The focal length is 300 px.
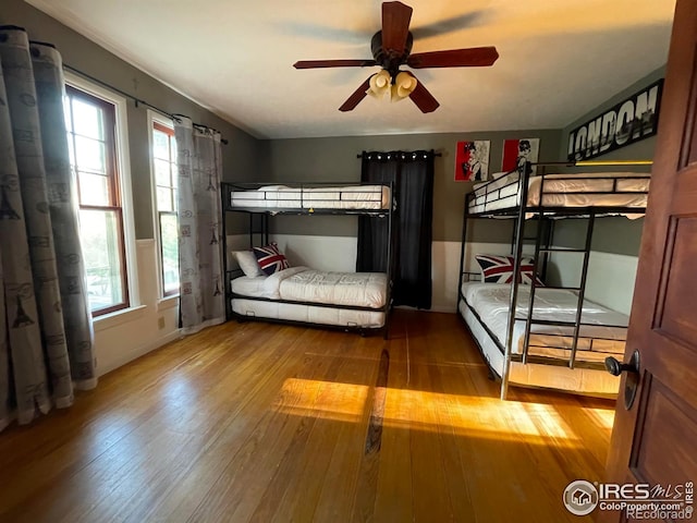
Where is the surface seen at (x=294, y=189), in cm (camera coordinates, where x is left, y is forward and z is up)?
(60, 328, 80)

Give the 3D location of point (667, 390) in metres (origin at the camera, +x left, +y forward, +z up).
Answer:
(-0.72, 0.67, -0.29)

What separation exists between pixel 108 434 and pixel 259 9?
8.41 feet

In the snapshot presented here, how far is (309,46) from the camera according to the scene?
81.1 inches

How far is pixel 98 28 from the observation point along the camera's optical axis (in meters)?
1.96

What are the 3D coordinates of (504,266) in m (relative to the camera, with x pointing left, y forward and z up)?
(-1.85, 3.51, -0.06)

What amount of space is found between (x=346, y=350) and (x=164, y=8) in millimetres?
2779

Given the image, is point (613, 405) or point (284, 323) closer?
point (613, 405)

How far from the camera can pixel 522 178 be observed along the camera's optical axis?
1963mm

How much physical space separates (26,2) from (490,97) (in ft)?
11.0

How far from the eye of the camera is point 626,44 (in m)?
1.94

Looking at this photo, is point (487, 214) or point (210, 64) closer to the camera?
point (210, 64)

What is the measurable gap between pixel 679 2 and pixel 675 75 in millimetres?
193

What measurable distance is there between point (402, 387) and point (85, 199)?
8.94 ft

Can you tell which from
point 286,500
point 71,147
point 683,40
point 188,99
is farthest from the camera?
point 188,99

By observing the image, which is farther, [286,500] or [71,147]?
[71,147]

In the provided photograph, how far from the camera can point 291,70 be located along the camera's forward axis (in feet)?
7.82

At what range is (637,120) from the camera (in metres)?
2.37

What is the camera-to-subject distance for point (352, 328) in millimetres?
3207

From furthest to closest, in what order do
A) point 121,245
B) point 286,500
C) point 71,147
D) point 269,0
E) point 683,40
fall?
point 121,245, point 71,147, point 269,0, point 286,500, point 683,40

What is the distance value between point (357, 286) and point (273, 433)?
174 centimetres

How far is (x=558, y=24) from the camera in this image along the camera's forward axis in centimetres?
176

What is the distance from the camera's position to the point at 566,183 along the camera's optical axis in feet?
6.23
